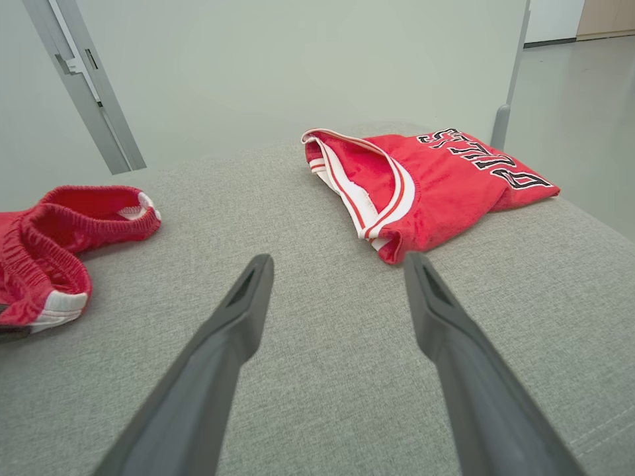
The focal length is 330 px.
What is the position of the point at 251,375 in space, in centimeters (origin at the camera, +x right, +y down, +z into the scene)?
(-3.9, 8.1, 19.4)

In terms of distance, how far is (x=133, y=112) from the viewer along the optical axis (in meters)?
0.682

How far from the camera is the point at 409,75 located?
2.617ft

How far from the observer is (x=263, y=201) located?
334mm

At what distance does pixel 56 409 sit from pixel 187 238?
15.0 cm

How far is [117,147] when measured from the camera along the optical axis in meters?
0.712

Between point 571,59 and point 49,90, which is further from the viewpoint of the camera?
point 571,59

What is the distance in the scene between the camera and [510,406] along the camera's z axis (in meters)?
0.060

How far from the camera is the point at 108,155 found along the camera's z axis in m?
0.714

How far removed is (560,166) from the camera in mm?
1469

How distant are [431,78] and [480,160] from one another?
1.987 ft

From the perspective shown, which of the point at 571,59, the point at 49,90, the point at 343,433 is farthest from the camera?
the point at 571,59

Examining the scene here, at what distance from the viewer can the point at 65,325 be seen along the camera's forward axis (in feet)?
0.749

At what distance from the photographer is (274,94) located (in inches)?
29.11

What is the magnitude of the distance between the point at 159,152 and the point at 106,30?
244 mm

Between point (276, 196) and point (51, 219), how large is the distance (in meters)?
0.187

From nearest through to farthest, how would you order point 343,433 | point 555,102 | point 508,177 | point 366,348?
point 343,433 < point 366,348 < point 508,177 < point 555,102

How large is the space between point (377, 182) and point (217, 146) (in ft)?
1.881

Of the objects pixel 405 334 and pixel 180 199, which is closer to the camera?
pixel 405 334

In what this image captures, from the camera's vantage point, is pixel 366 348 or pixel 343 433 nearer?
pixel 343 433

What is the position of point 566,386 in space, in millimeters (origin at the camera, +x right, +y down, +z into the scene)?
(142, 85, 179)

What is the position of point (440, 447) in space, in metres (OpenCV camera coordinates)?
(0.063, 0.107, 0.163)

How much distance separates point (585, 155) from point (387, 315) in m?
1.890
